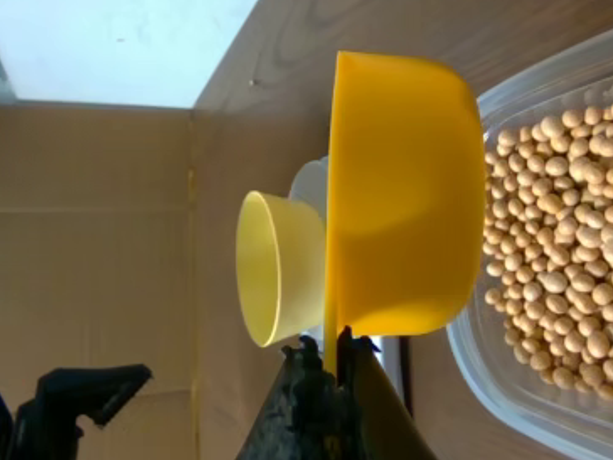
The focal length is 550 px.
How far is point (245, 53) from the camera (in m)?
0.781
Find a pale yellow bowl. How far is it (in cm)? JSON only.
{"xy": [278, 230], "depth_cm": 37.9}
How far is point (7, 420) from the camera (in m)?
0.390
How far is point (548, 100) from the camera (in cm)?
17.8
